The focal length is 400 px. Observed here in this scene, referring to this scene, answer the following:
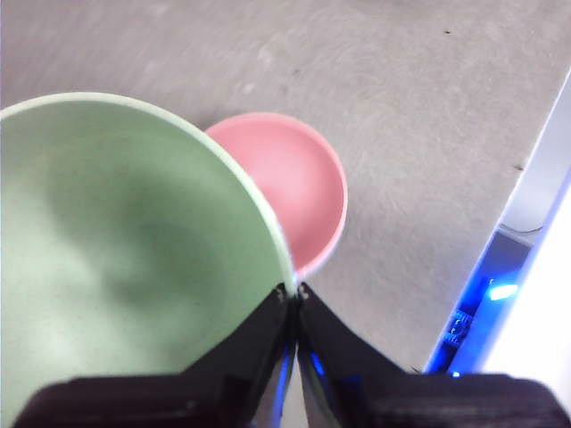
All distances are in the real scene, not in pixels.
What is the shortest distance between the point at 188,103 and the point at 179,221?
1.086 feet

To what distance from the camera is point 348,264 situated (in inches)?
16.11

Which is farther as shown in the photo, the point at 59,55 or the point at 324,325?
the point at 59,55

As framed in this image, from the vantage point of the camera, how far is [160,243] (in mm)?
176

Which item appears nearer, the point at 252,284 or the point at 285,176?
the point at 252,284

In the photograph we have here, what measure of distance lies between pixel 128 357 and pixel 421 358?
0.296 metres

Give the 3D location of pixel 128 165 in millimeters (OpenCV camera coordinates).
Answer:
(-63, -19, 157)

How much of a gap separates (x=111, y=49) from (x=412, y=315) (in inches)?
18.18

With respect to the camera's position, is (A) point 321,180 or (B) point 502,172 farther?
(B) point 502,172

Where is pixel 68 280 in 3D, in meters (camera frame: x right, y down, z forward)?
(-0.094, 0.028, 0.172)

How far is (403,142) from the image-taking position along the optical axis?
0.423 metres

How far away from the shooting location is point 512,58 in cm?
42.4

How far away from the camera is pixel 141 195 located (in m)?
0.166

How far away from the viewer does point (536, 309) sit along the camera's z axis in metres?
0.378

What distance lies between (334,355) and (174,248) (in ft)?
0.357

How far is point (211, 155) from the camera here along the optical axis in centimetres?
14.3

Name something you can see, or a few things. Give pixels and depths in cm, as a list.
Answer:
- green bowl [117, 241]: 17.5 cm

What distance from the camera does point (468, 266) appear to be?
0.393m
